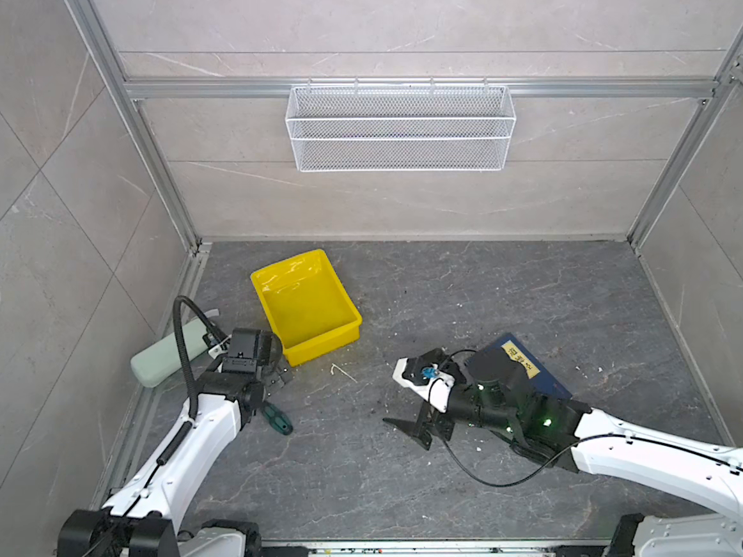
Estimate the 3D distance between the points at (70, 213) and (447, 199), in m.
0.797
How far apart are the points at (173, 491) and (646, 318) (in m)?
1.026
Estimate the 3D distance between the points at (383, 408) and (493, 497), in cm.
25.8
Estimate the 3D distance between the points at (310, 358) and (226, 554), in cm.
43.3
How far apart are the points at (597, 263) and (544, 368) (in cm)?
37.3
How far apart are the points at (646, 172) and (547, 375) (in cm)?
55.8
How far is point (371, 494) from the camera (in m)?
0.830
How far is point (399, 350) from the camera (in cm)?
102.4
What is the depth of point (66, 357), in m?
0.804
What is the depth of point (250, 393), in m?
0.611
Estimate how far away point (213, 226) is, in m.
1.238
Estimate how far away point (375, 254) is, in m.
1.205
